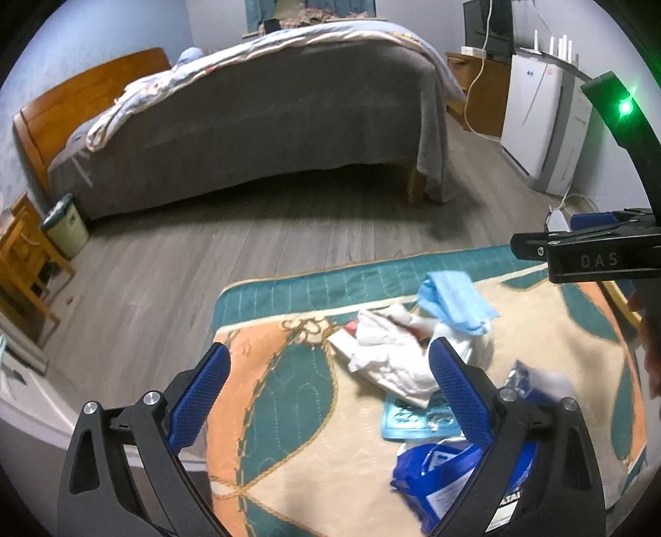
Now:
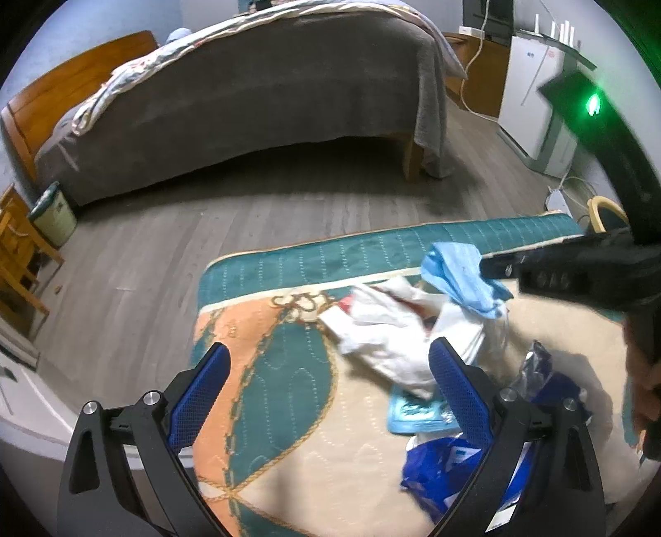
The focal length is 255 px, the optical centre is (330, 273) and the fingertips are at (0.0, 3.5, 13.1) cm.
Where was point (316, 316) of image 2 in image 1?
[323, 338]
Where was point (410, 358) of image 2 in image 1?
[411, 371]
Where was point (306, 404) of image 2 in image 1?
[310, 414]
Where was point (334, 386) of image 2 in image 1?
[334, 398]
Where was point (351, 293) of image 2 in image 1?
[354, 318]
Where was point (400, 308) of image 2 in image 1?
[399, 330]
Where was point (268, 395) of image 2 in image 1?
[277, 405]
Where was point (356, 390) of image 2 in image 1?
[354, 403]
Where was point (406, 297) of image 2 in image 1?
[404, 321]
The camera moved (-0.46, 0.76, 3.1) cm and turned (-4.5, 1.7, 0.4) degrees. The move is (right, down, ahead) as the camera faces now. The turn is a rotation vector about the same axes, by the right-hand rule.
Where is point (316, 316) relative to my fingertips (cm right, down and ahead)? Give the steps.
In image 1: (323, 338)
Lens distortion: small
Corrected for the turn = (323, 338) rotated by (4.5, -1.7, -0.4) degrees = (316, 317)
Shift in y = 317 - 316 = 1 px, too small to triangulate
Depth by eye: about 20.4 cm
Right of the camera = (x - centre x) * depth / focal length = (316 - 330) * 20.4 / 255 = -1.1 cm
Down from the camera = (y - centre y) * depth / focal length = (316 - 273) * 20.4 / 255 = 3.4 cm
From the fingertips = (right, down, depth) - fingertips = (-1.1, 3.4, 20.4) - (0.0, 3.5, 13.1) = (-1.1, -0.1, 7.3) cm
Would closing now pinch that exact spot? no
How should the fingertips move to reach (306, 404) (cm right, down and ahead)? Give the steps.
In image 1: (310, 414)
Lens distortion: too large to triangulate
Depth by eye: about 16.9 cm
Right of the camera: about -1.8 cm
Down from the camera: about 9.7 cm
From the fingertips = (right, down, depth) - fingertips = (-1.8, 9.7, 16.9) - (0.0, 3.5, 13.1) = (-1.8, 6.2, 3.8) cm
Would closing now pinch that exact spot? no
